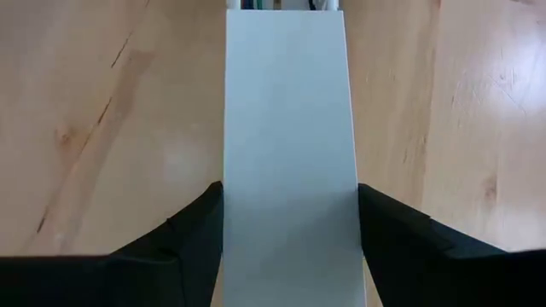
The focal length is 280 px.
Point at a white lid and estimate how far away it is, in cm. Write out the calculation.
Pixel: (289, 145)
Endpoints: (224, 153), (354, 153)
Size in the image = 354 - 224 = 130 px
Actual size ≈ 4.9 cm
Distance from the camera = focal length · actual size / size in the image = 280 · 4.9 / 130 = 10.6 cm
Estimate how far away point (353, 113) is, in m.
0.168
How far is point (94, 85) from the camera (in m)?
0.162
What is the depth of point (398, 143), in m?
0.166
